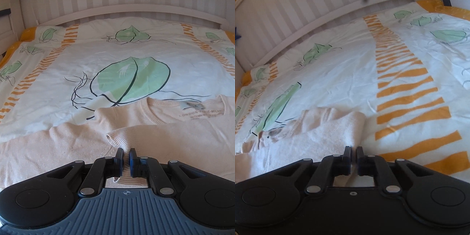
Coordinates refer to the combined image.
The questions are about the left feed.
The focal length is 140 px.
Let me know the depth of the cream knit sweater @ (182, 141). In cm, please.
19 cm
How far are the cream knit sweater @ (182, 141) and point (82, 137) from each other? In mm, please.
164 mm
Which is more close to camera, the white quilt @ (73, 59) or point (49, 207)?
point (49, 207)
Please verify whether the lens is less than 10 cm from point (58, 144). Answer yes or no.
no
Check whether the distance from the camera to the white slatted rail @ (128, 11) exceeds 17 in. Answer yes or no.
yes
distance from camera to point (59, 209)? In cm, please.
4 cm
